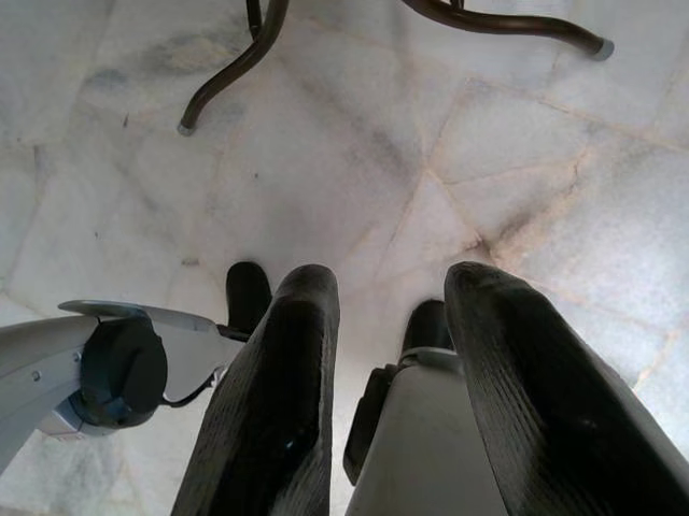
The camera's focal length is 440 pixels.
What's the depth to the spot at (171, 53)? 76.1 cm
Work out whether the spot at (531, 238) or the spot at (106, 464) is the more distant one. the spot at (106, 464)
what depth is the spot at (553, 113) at 61.2 cm
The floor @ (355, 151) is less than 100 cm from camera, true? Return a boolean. true
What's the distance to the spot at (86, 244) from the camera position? 78.2 cm
